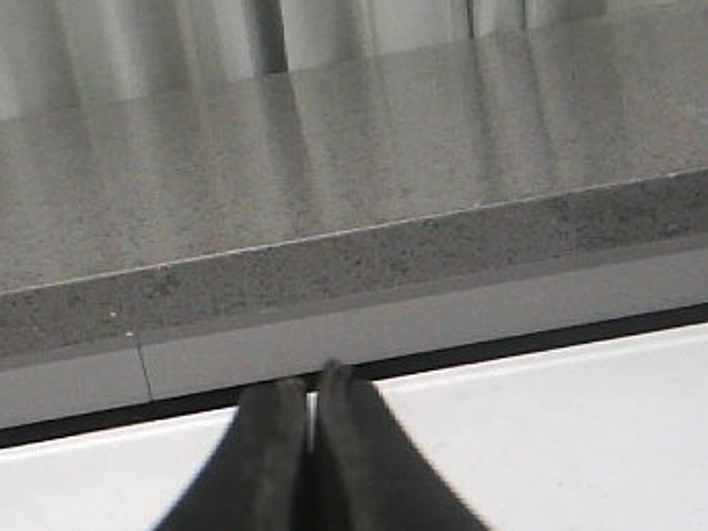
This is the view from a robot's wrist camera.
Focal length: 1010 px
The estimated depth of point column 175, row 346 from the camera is 587 millimetres.
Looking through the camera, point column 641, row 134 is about 653 millimetres away.
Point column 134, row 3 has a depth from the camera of 1109 millimetres.
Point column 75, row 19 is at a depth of 1125 millimetres.
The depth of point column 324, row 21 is 1150 millimetres.
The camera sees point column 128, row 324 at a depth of 576 millimetres.
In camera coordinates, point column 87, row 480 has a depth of 546 millimetres.
